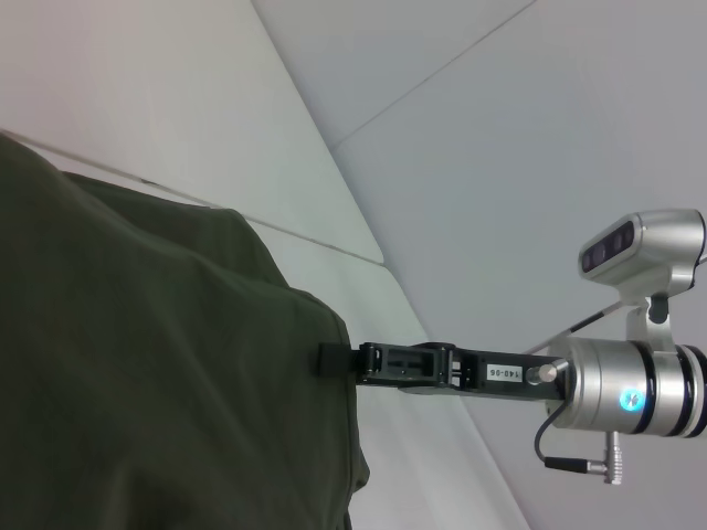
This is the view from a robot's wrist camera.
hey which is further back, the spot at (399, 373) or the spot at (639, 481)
The spot at (639, 481).
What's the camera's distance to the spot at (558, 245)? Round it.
0.82 m.
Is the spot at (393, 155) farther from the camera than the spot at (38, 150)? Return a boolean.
True
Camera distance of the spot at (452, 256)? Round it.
0.88 m.
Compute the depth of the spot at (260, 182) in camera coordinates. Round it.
0.66 m.
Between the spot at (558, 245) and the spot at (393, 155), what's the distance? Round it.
0.26 m.
